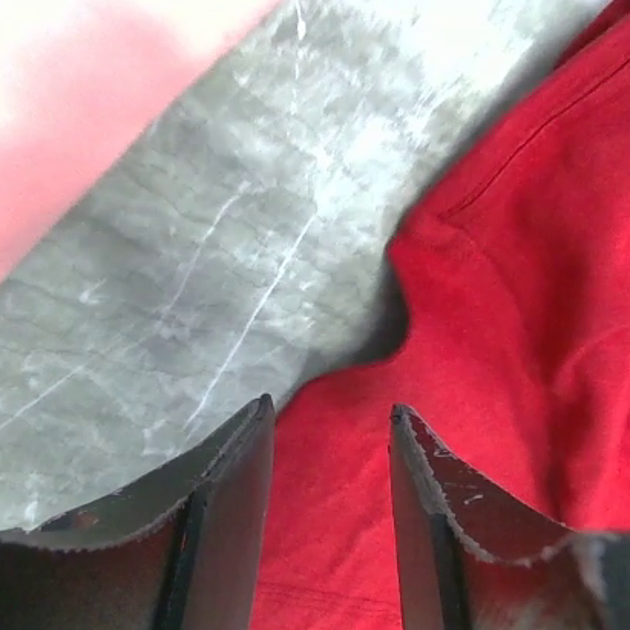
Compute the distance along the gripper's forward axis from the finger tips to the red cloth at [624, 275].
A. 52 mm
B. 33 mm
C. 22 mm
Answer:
A. 52 mm
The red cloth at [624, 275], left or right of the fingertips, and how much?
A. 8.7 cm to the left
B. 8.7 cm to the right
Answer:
B. 8.7 cm to the right
